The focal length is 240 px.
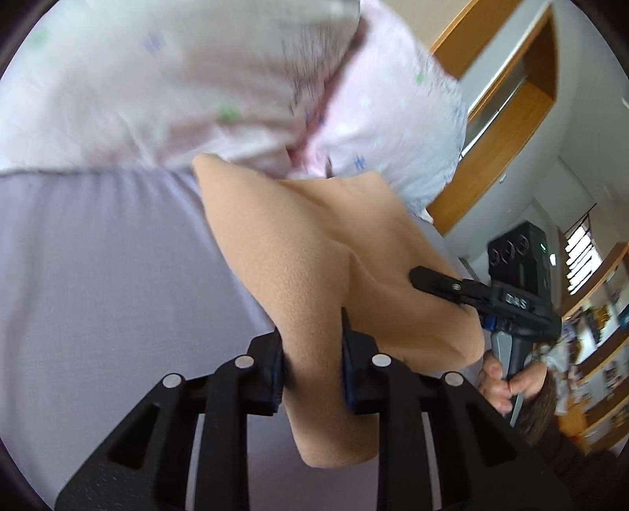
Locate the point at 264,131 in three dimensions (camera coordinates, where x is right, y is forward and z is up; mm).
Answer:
(-57, 248, 138)

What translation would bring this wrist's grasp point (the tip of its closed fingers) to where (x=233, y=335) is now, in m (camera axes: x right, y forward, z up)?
(-0.054, 0.018, -0.020)

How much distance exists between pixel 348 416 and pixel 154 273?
0.148m

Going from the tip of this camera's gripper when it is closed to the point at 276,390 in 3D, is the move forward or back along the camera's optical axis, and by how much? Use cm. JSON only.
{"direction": "back", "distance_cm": 5.5}

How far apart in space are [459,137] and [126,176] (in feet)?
1.861

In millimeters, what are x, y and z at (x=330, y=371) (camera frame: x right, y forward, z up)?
(7, 93, -49)

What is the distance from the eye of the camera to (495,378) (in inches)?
6.20

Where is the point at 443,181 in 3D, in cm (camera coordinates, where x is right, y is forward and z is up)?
(29.6, 49.0, 16.7)

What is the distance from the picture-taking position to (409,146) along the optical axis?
0.362 meters

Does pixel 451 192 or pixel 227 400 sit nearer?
pixel 227 400

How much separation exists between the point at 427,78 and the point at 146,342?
0.477 meters

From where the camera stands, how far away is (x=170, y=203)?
0.192 m

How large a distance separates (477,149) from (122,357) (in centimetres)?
195.4

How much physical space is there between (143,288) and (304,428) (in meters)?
0.129

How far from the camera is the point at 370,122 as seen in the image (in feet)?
1.021

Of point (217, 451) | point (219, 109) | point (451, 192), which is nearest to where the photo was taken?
point (217, 451)

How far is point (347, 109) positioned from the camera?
0.297 metres

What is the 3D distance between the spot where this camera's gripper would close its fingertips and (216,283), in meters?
0.083

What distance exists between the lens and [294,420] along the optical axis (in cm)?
9.0

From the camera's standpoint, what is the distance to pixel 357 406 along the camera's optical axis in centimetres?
6.8

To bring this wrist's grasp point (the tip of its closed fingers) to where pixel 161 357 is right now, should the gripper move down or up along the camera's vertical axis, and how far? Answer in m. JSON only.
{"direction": "down", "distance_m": 0.026}

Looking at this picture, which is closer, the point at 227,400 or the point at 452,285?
the point at 227,400

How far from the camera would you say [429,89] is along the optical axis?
30.2 cm

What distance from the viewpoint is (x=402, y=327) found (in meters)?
0.160

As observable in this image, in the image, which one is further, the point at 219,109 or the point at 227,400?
the point at 219,109

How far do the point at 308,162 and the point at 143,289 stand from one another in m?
0.292

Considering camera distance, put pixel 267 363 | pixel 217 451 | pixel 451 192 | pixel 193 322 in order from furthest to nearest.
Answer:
pixel 451 192 → pixel 193 322 → pixel 267 363 → pixel 217 451
